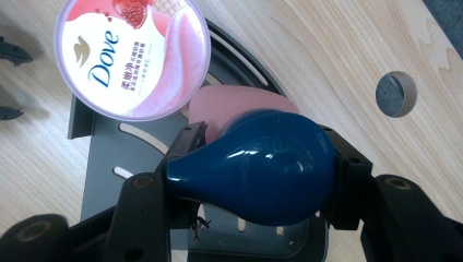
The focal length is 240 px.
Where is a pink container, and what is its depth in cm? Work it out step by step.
Position in the image: (132, 44)
Endpoints: (57, 60), (209, 60)
Size in the image = 209 - 57 = 152 px
Real size ≈ 9.3 cm
Depth = focal length × real size / size in the image = 240 × 9.3 / 152 = 14.7 cm
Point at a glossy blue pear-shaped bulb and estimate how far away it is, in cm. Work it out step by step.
Position in the image: (261, 173)
Endpoints: (167, 168), (333, 168)
Size in the image = 333 - 167 = 166 px
Real size ≈ 5.5 cm
Depth = focal length × real size / size in the image = 240 × 5.5 / 166 = 8.0 cm
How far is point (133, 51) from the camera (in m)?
0.149
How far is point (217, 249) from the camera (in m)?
0.236
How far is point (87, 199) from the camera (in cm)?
21.8
